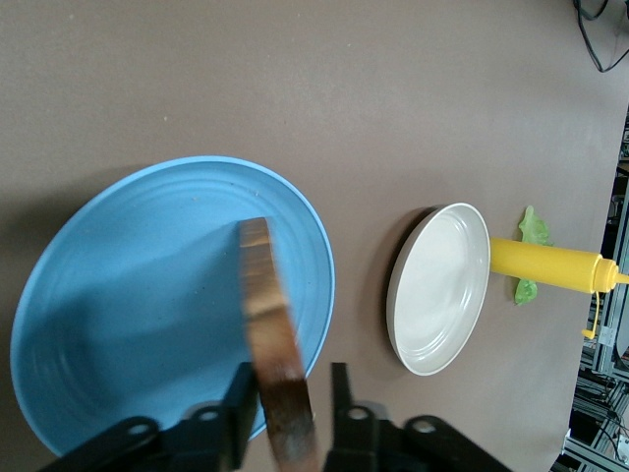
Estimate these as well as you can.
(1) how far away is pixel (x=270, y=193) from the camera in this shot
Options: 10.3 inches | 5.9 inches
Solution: 10.3 inches
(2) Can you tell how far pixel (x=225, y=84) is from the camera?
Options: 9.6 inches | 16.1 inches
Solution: 9.6 inches
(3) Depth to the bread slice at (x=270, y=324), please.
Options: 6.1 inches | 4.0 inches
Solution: 6.1 inches
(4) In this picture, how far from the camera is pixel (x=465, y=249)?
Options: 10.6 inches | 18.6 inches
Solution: 18.6 inches
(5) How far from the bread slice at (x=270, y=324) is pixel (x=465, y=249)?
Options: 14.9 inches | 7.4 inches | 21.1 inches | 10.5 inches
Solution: 14.9 inches
